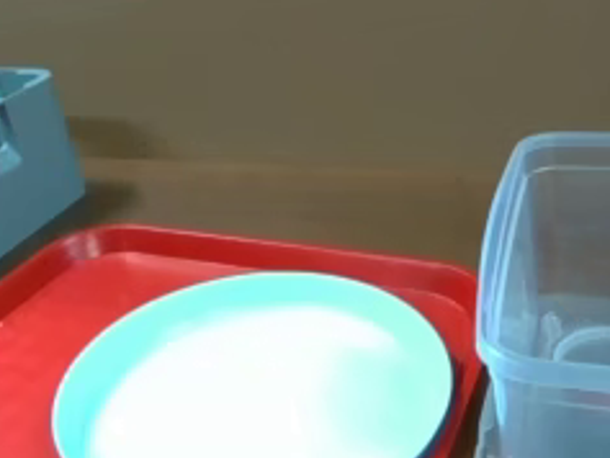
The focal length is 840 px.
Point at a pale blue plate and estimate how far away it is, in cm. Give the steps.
Position in the image: (248, 415)
Edge pixels: (58, 448), (450, 370)
Apparent size = √((450 - 58)² + (448 - 370)²) = 400 px
Actual size ≈ 17.9 cm
Depth = focal length × actual size / apparent size = 840 × 17.9 / 400 = 37.6 cm
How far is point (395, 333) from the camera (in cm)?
42.3
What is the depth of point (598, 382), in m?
0.241
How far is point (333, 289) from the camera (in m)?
0.460
